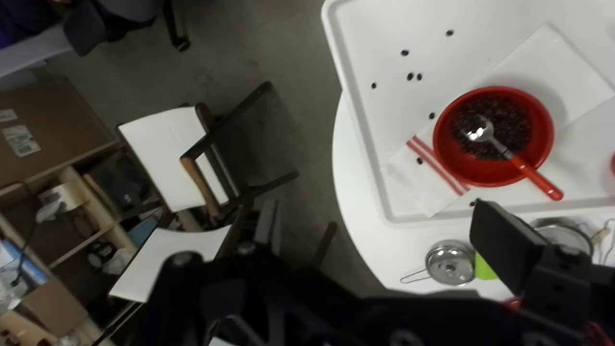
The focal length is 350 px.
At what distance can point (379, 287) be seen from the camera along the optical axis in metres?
1.948

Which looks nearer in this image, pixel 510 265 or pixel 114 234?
pixel 510 265

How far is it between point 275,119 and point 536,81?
4.183 feet

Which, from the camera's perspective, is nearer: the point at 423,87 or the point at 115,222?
the point at 423,87

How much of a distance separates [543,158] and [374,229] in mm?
357

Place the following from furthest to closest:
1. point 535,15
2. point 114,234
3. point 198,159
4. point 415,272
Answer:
point 114,234
point 198,159
point 415,272
point 535,15

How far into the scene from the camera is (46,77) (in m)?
2.187

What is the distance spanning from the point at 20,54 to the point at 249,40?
82.6 centimetres

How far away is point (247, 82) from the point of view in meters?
1.674

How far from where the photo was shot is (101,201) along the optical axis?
5.224 feet

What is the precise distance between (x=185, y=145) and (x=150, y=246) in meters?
0.490

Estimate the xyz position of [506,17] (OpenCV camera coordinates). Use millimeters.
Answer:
(298, -232, 527)

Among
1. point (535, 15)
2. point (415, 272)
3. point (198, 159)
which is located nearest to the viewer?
point (535, 15)

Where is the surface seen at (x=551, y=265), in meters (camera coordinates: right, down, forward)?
(0.074, 0.028, 0.106)

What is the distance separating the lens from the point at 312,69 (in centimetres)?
152.7

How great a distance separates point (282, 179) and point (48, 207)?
3.507 ft

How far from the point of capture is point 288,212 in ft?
6.365

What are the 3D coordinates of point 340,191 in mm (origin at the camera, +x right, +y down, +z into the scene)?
(75, 41, 776)

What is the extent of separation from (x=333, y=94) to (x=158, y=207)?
3.082ft

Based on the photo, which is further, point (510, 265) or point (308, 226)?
point (308, 226)

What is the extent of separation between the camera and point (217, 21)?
159.4 centimetres

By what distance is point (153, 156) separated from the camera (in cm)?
143.4

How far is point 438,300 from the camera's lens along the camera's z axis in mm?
97
